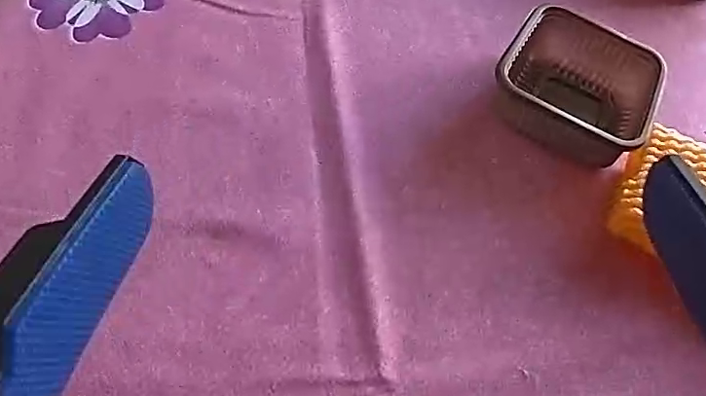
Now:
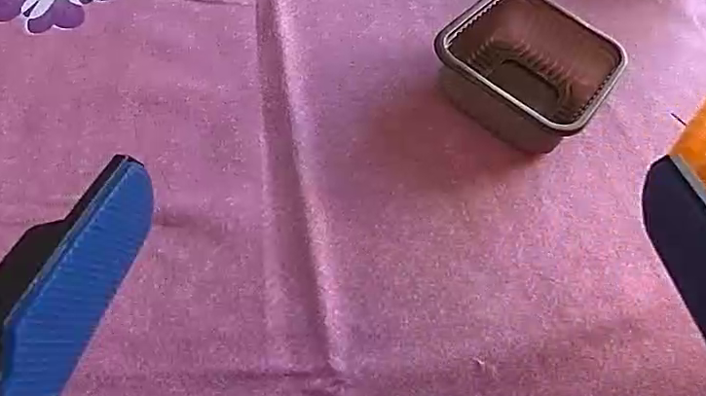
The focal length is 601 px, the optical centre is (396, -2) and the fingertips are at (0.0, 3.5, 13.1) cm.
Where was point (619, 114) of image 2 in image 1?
[657, 132]
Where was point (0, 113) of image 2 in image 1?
[46, 122]
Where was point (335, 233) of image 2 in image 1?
[386, 246]
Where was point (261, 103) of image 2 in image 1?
[311, 118]
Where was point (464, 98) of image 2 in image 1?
[511, 114]
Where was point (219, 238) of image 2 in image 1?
[272, 250]
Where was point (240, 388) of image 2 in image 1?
out of view
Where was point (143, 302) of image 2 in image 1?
[196, 311]
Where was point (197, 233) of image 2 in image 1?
[249, 244]
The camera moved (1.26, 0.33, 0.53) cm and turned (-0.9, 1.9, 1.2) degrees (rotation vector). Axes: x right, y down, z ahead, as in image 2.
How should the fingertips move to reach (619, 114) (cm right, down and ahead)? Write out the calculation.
In image 1: (657, 132)
Lens distortion: too large to triangulate
Depth ≈ 26.1 cm
Right of the camera ≈ 10.4 cm
Down from the camera ≈ 5.4 cm
Offset = (right, down, depth) - fingertips = (10.4, 5.4, 26.1) - (0.0, 3.5, 13.1) = (10.4, 1.9, 13.0) cm
Between the fingers? no
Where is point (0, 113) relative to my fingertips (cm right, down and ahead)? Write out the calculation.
In image 1: (46, 122)
Lens distortion: too large to triangulate
Depth ≈ 20.0 cm
Right of the camera ≈ -15.9 cm
Down from the camera ≈ 4.6 cm
Offset = (right, down, depth) - fingertips = (-15.9, 4.6, 20.0) - (0.0, 3.5, 13.1) = (-15.9, 1.1, 6.9) cm
Between the fingers? no
